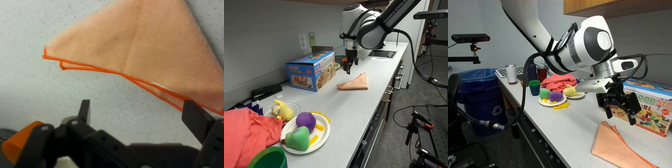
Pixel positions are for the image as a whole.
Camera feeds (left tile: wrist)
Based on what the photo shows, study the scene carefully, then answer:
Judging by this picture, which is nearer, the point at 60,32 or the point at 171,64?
the point at 171,64

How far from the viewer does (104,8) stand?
8.93 inches

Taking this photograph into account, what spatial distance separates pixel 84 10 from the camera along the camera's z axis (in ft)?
0.781

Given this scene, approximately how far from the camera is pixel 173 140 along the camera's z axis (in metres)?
0.300

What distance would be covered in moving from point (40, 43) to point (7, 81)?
14.2 centimetres

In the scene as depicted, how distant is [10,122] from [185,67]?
0.438 m

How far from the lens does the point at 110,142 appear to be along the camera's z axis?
0.293ft

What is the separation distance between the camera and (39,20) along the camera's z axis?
10.50 inches

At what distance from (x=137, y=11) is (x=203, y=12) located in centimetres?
7.3

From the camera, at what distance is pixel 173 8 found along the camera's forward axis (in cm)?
20.1

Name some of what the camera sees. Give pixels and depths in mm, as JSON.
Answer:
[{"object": "cloth", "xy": [150, 47], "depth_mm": 229}, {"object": "orange cup", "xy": [20, 142], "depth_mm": 323}]

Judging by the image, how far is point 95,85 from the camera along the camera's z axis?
11.59 inches

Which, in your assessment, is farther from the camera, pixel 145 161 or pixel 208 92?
pixel 208 92

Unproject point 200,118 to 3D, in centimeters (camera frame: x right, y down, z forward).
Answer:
(6.7, 2.6, 13.4)

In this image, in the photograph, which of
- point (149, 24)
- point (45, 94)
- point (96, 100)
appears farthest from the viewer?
point (45, 94)

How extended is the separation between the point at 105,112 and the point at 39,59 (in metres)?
0.154

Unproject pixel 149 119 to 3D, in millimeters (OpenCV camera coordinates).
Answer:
(63, 60, 294)

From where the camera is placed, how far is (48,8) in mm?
252
